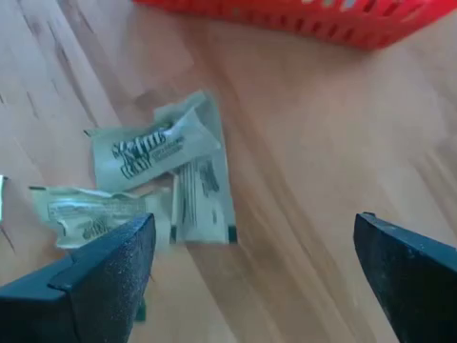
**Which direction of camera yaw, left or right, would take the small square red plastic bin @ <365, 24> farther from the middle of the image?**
left

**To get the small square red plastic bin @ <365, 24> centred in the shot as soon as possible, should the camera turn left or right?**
right

